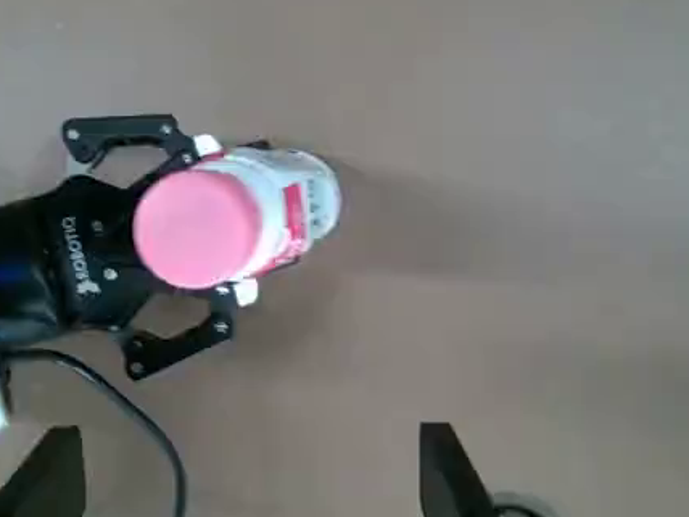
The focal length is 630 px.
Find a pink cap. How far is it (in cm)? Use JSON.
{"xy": [197, 219], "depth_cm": 20.6}
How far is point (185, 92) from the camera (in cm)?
41.3
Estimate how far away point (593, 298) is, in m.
0.383
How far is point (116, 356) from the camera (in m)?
0.433
